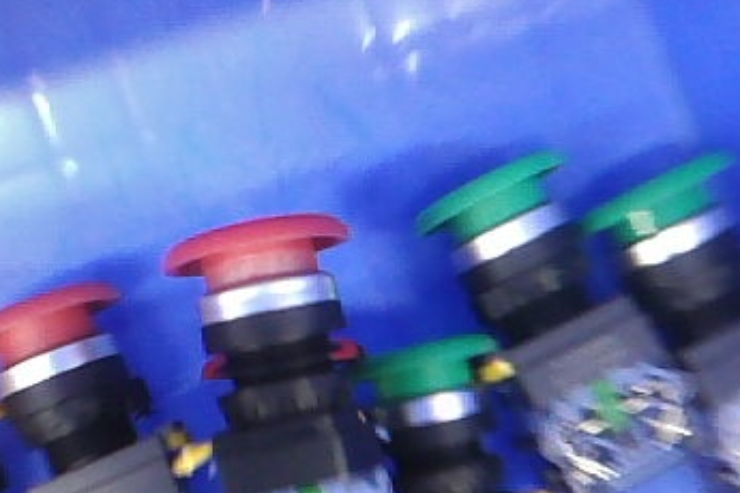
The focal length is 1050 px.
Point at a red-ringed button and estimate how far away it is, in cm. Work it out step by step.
Position in the image: (46, 320)
Edge pixels: (29, 298), (49, 350)
Span in the image = √((49 - 29)² + (350 - 298)²) = 56 px
Actual span ≈ 1.2 cm
Distance from the camera = focal length · actual span / span in the image = 1050 · 1.2 / 56 = 22.5 cm
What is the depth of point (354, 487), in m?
0.201
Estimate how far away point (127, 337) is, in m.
0.254
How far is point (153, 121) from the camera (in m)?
0.260
